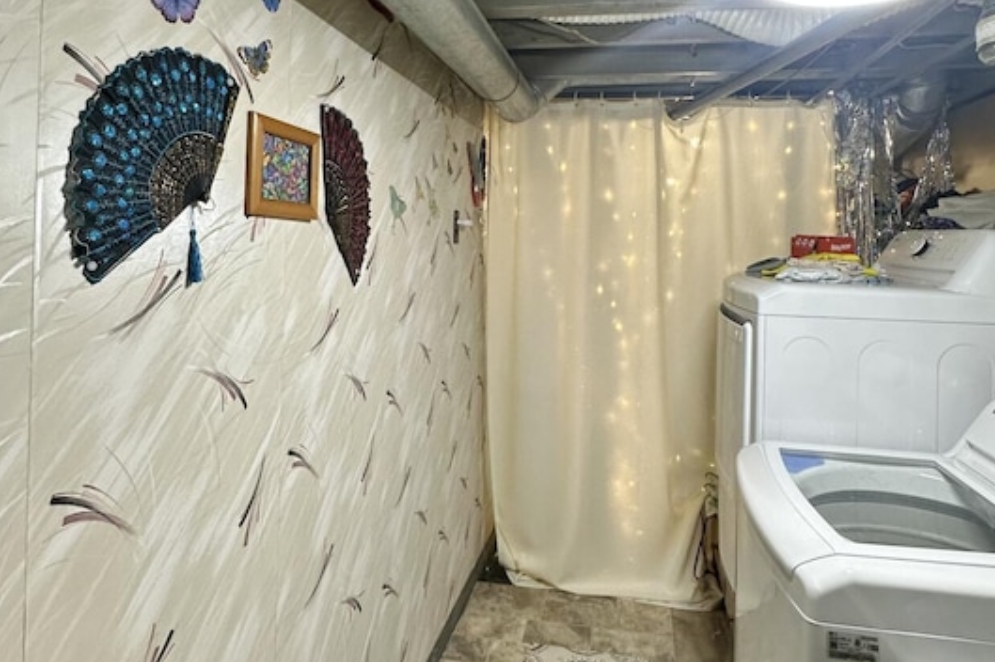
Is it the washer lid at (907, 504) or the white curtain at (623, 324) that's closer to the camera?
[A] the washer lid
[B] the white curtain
A
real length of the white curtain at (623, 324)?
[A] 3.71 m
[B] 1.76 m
B
